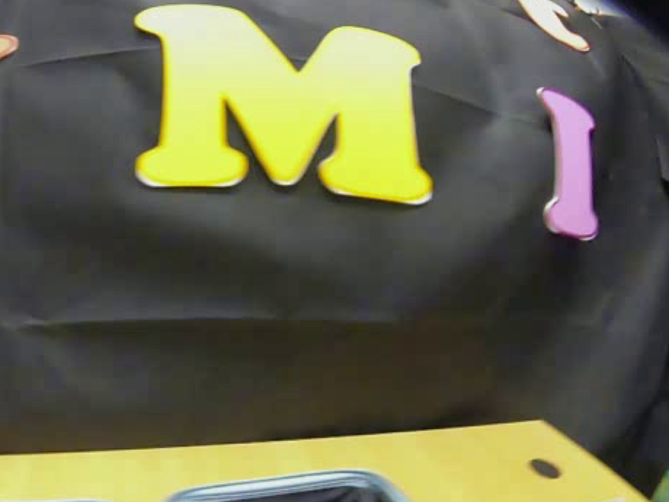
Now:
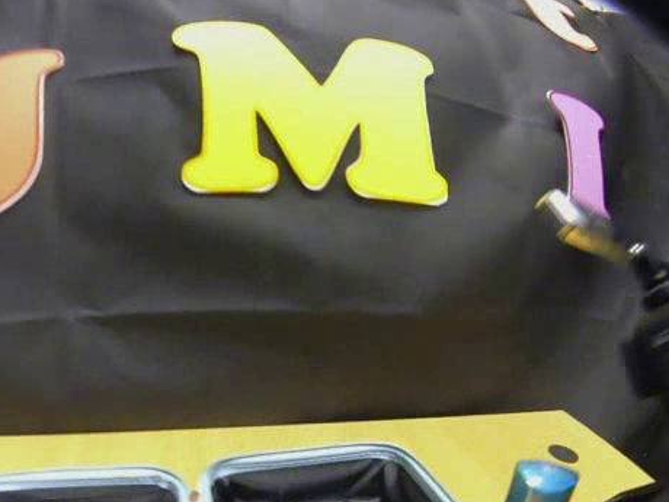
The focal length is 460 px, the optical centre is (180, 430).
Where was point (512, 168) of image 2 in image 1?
[498, 166]
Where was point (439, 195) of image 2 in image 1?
[421, 193]
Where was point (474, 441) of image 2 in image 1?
[453, 457]
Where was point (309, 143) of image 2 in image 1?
[281, 134]
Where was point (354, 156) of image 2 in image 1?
[330, 149]
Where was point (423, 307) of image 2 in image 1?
[400, 315]
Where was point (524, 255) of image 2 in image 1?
[507, 258]
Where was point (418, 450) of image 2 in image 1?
[394, 474]
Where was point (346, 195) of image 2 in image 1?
[320, 192]
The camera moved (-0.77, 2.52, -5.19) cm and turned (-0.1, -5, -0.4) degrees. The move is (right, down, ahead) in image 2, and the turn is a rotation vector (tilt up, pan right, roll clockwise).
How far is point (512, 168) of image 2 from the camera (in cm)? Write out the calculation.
Match in image 1: (498, 166)
Lens distortion: too large to triangulate
Depth ≈ 42.6 cm
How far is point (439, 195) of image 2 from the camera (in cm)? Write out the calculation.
Match in image 1: (421, 193)
Lens distortion: too large to triangulate
Depth ≈ 45.8 cm
